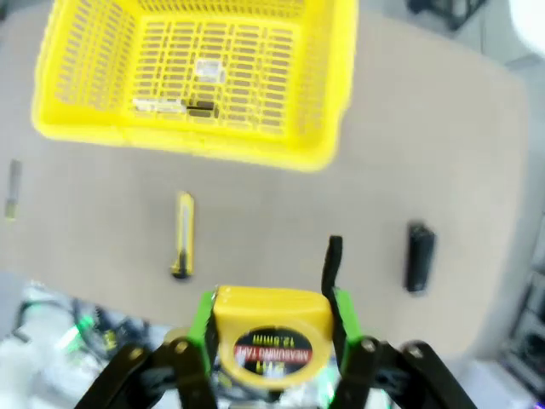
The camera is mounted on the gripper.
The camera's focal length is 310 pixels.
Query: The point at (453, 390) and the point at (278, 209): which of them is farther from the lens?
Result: point at (278, 209)
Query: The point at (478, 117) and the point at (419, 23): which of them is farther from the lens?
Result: point at (419, 23)
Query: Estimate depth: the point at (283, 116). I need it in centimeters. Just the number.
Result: 45.6
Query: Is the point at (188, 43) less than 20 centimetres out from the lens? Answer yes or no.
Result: no
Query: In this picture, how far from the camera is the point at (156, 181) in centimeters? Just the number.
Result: 47.9
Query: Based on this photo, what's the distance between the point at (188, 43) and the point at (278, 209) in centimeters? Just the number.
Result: 30.8
